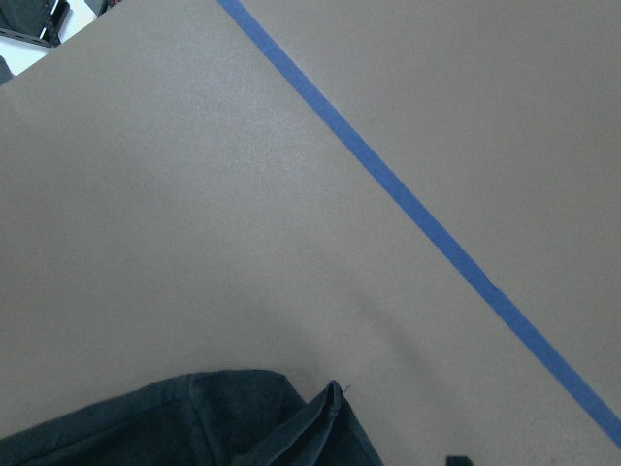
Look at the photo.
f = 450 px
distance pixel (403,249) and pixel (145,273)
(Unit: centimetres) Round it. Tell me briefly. The distance from pixel (403,249) to pixel (145,273) is 14 centimetres.
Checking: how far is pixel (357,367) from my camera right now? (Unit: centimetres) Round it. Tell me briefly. The distance from the camera to pixel (357,367) is 23 centimetres.
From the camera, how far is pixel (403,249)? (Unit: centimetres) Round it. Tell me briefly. Pixel (403,249) sits 24 centimetres from the camera.
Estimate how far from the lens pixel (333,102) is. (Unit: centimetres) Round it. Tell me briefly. The distance from the camera to pixel (333,102) is 26 centimetres.
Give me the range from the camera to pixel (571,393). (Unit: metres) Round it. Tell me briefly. The depth of pixel (571,393) is 0.22 metres.
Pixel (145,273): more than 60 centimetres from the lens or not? No.
